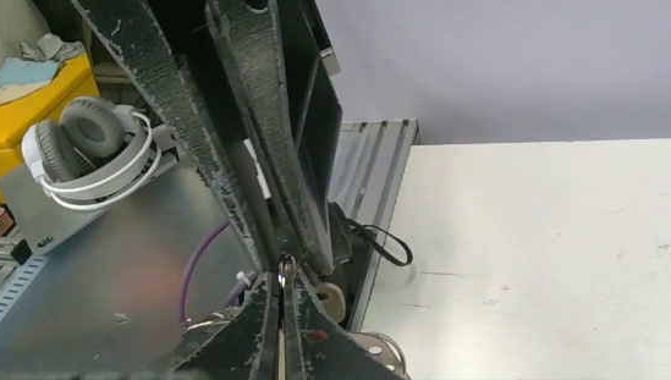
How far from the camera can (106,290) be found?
0.619m

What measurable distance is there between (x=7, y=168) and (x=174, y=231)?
193.0 centimetres

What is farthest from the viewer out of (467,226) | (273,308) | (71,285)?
(71,285)

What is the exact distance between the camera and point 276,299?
0.118 metres

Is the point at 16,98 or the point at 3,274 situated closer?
the point at 3,274

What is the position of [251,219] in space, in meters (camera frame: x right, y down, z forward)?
(-0.025, 0.009, 0.156)

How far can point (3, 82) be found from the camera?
2.417 meters

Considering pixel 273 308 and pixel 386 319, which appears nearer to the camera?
pixel 273 308

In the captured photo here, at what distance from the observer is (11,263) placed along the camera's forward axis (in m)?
0.697

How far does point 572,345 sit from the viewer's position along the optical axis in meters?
0.440

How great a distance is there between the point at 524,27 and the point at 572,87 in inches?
3.77

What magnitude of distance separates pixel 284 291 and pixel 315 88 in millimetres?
92

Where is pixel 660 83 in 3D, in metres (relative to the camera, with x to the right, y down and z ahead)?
(0.357, -0.116, 0.621)

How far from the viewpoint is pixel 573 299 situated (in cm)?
47.1

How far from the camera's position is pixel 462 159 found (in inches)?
25.62

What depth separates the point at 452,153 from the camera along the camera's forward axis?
2.175 ft

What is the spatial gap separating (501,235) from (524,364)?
0.147 metres

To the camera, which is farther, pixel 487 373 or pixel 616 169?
pixel 616 169

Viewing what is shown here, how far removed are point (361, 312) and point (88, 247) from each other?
40.8 cm

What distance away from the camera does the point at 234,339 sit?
93 millimetres

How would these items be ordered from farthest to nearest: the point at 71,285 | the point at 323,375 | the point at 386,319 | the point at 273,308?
the point at 71,285 → the point at 386,319 → the point at 273,308 → the point at 323,375

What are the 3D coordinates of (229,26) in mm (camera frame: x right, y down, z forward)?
(-29, -45, 145)

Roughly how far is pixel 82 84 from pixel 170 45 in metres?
2.565
